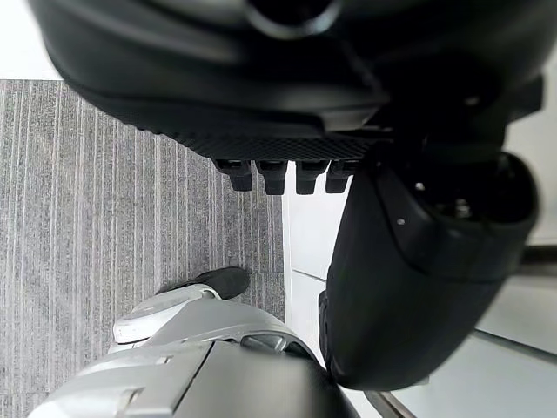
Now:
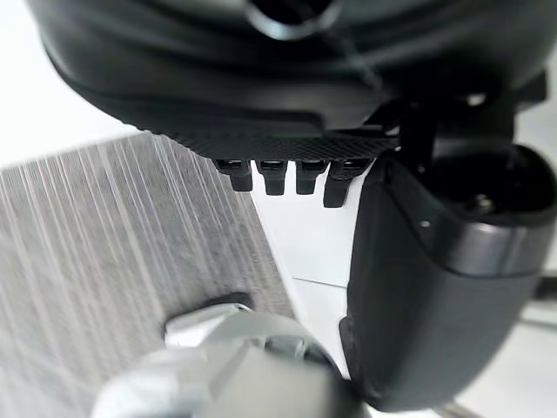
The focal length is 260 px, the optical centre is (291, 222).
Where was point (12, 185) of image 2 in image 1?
[59, 96]
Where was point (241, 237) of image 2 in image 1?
[254, 216]
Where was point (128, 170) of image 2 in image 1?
hidden
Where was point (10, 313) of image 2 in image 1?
[16, 213]
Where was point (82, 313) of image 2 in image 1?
[81, 237]
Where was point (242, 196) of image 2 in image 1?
hidden
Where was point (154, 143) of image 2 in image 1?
hidden
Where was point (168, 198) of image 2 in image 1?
[197, 156]
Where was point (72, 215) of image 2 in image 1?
[104, 142]
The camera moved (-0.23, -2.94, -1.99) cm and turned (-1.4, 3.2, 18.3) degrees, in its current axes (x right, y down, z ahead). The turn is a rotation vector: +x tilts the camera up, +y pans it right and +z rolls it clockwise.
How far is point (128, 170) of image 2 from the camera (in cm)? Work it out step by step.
Same point in image 1: hidden, so can't triangulate
Estimated depth ≈ 57.8 cm
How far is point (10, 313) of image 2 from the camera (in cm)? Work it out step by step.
Same point in image 1: (16, 213)
Lens distortion: too large to triangulate
Estimated depth ≈ 50.2 cm
